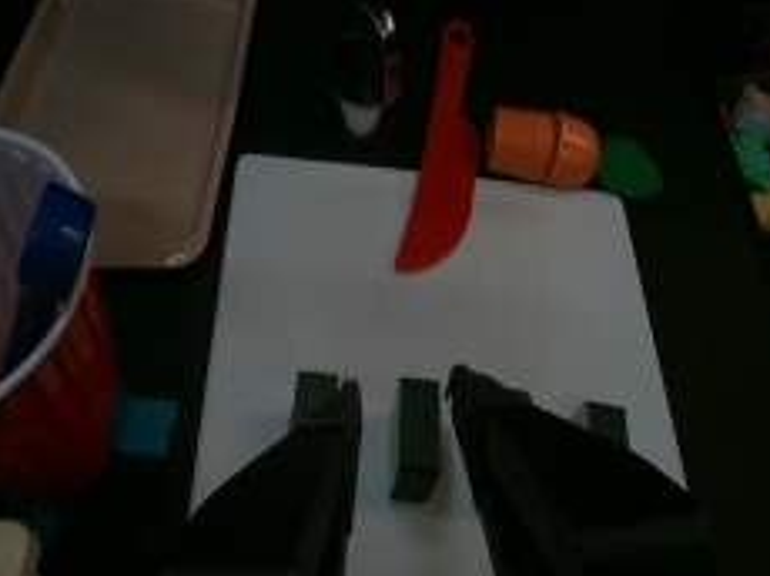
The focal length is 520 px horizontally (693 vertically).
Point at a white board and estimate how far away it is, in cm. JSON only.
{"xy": [537, 303], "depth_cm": 31.2}
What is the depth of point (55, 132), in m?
0.320
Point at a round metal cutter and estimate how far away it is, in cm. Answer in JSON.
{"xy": [369, 41], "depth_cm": 31.0}
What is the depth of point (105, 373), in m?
0.218
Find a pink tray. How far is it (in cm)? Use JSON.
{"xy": [135, 85], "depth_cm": 34.2}
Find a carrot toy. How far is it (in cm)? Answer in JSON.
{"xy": [544, 145], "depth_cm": 33.2}
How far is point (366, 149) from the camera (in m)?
0.343
